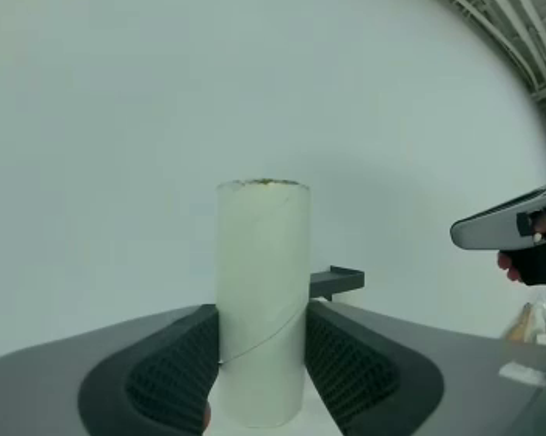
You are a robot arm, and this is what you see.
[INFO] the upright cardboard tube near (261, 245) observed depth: 4.1 inches
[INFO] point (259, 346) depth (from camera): 4.2 inches
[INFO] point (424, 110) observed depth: 22.2 inches
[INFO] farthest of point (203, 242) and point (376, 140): Point (376, 140)
